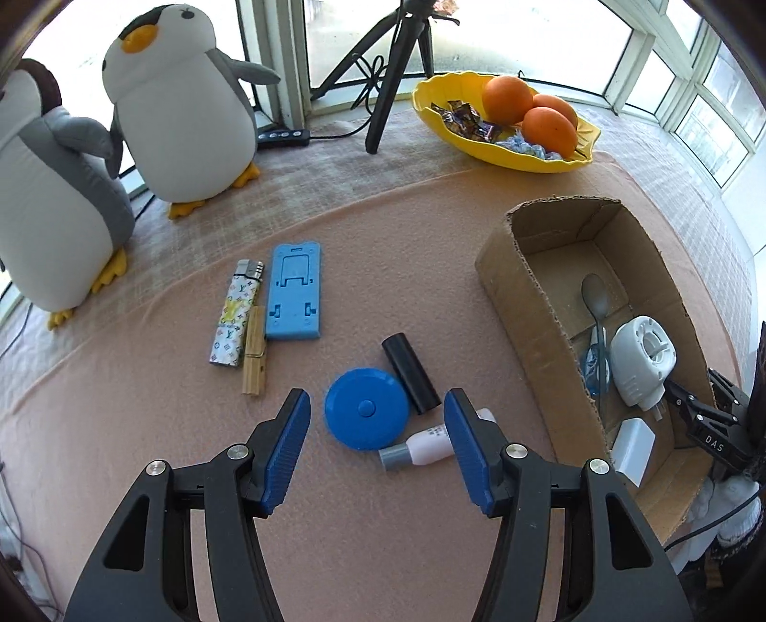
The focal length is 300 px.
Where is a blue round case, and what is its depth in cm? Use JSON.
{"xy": [366, 408], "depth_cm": 16.5}
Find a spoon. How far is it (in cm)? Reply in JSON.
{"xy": [595, 297], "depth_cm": 19.5}
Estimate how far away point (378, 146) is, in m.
0.283
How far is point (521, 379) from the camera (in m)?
0.187
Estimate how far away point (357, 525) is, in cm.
14.8
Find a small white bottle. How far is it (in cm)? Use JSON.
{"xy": [431, 445], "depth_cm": 15.4}
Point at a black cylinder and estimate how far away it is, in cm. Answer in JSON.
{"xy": [411, 373], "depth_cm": 17.4}
